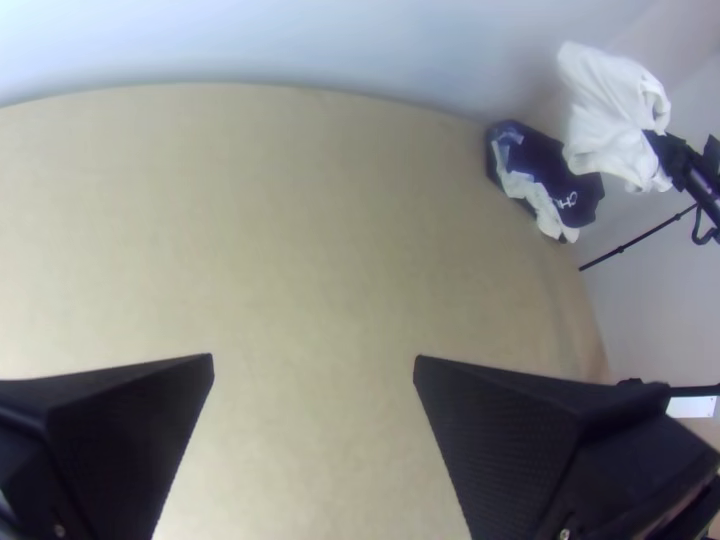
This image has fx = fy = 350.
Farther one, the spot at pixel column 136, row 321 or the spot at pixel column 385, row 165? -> The more distant is the spot at pixel column 385, row 165.
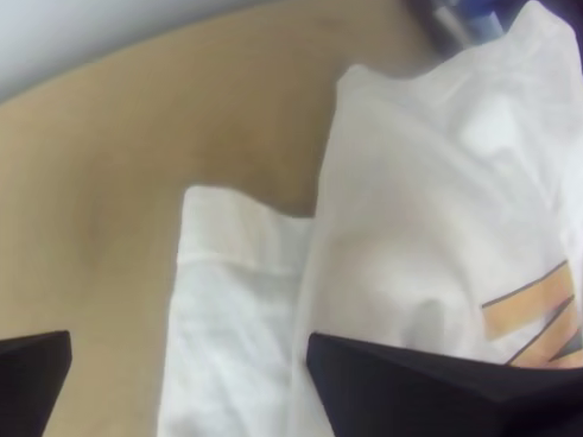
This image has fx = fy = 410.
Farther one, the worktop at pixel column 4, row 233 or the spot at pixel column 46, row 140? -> The more distant is the spot at pixel column 46, row 140.
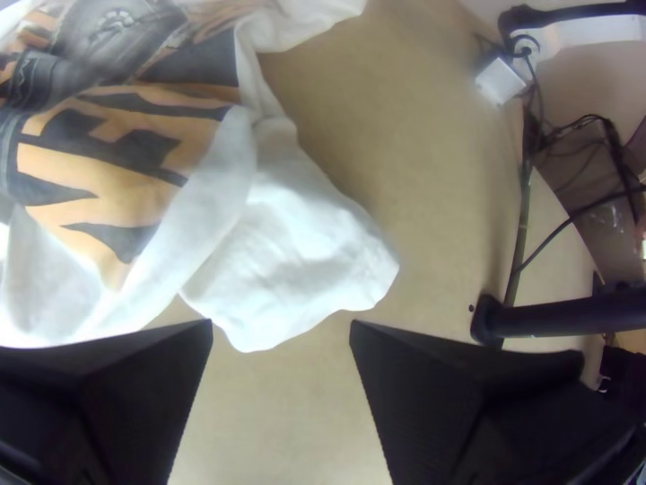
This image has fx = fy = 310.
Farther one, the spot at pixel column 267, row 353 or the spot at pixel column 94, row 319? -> The more distant is the spot at pixel column 267, row 353.
